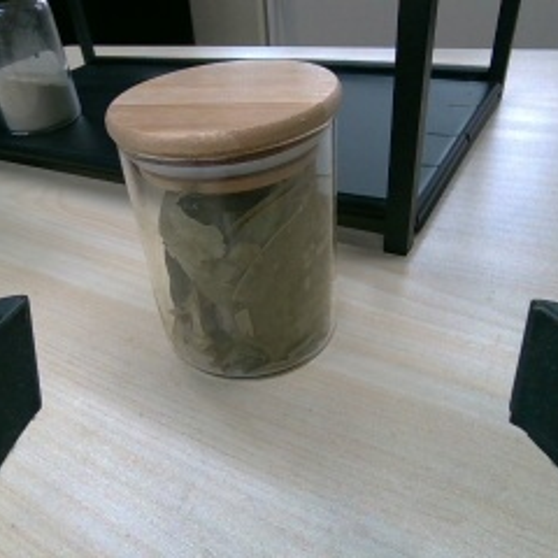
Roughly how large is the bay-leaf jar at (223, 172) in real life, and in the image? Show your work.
Physical size ≈ 10.4 cm
Edge pixels: (223, 63), (223, 375)
Size in pixels = 375 − 63 = 312 px
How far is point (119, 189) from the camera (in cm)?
31.0
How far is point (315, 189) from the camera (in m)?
0.147
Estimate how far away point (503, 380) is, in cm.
16.1
